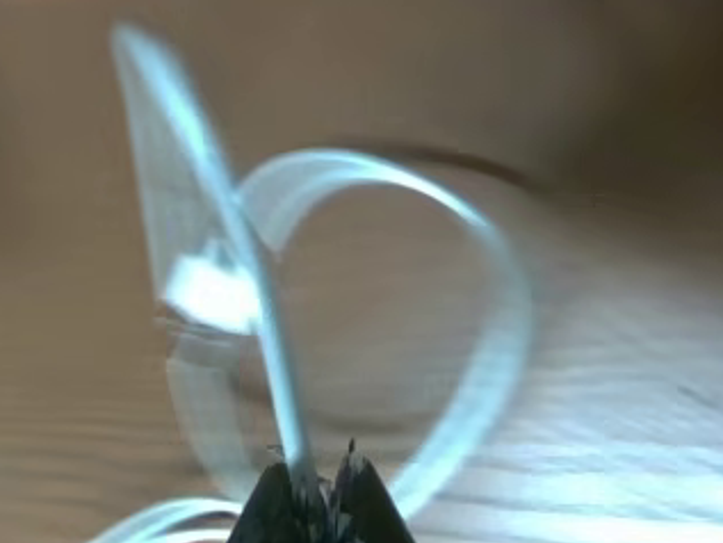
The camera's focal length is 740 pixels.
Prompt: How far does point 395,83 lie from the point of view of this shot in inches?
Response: 6.5 inches

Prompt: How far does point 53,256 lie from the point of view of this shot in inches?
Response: 8.8 inches

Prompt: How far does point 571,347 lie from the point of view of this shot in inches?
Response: 6.1 inches

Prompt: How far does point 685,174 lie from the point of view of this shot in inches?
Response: 5.5 inches

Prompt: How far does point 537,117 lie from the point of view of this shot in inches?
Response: 6.0 inches

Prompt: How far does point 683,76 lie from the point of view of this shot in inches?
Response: 5.5 inches

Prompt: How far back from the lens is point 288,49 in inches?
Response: 6.9 inches

